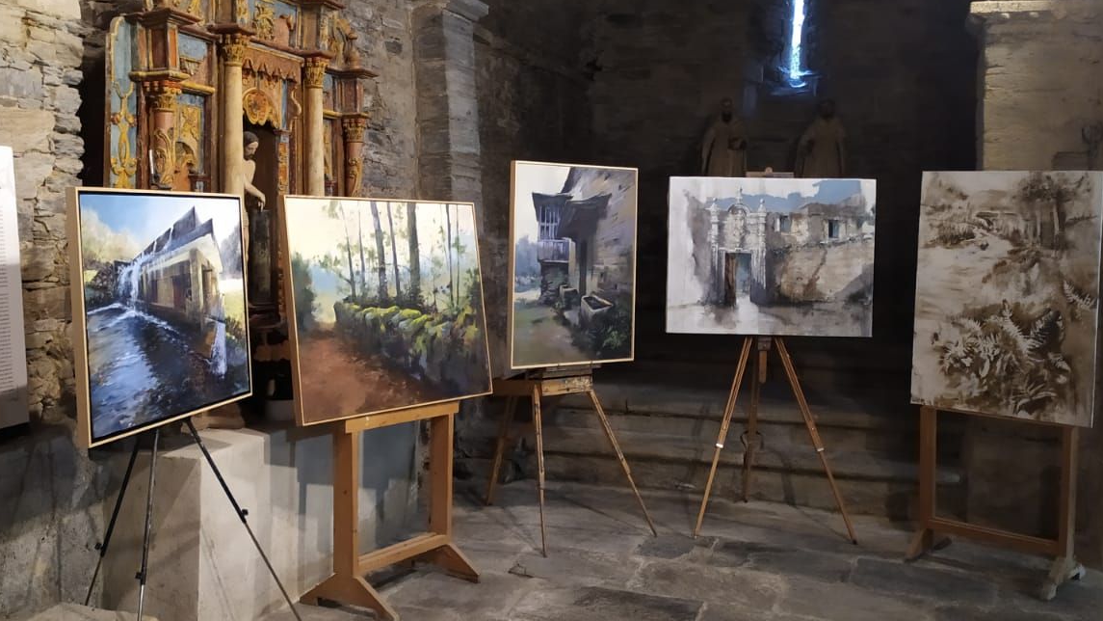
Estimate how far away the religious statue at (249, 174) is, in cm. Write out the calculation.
Endpoints: (249, 131), (258, 208)
True size ≈ 32.2 cm
Apparent size = √((258 - 249)² + (208 - 131)²) = 78 px
Focal length ≈ 1020 px
Depth = focal length · true size / apparent size = 1020 · 32.2 / 78 = 421.1 cm
